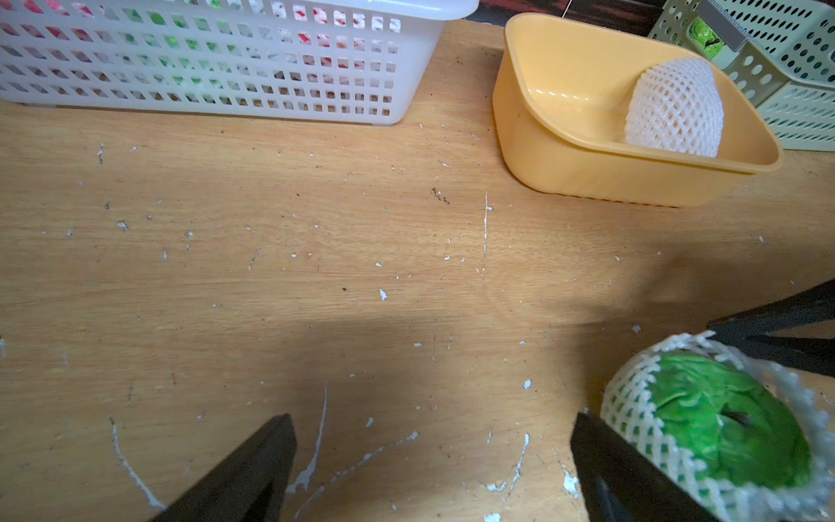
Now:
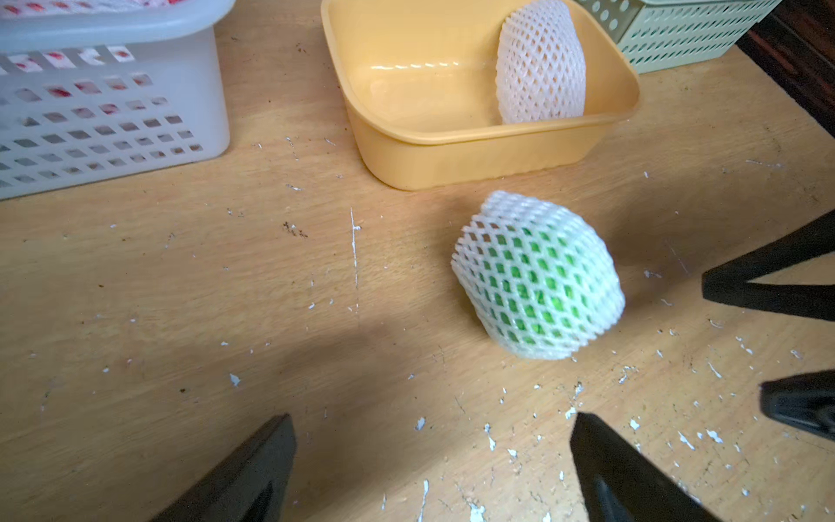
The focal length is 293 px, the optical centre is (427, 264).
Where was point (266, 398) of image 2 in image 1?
[404, 317]
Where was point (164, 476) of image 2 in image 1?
[323, 348]
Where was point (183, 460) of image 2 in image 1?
[338, 341]
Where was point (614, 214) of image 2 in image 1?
[725, 265]
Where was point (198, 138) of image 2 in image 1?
[392, 105]
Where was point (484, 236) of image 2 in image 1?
moved
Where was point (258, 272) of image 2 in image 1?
[409, 219]
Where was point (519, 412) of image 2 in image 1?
hidden
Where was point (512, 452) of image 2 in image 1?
hidden
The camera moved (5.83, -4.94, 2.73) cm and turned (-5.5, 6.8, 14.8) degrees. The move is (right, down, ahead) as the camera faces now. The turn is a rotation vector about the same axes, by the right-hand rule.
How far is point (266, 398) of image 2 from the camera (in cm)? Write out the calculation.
In image 1: (404, 317)
Lens distortion: small
Corrected for the turn = (404, 317) rotated by (5.5, -6.8, -14.8) degrees = (380, 298)
Parallax in x = 380 − 266 = 114 px
Pixels from centre = 380 − 427 = -47 px
Depth = (focal length × move right − pixels from centre × move ahead) / parallax = (293 × 5.83 − (-47) × 2.73) / 114 = (1708.19 − (-128.31)) / 114 = 1836.5 / 114 = 16.1 cm
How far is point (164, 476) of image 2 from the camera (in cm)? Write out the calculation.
In image 1: (323, 348)
Lens distortion: small, but non-square pixels can throw off triangulation
Depth by eye ≈ 14.1 cm
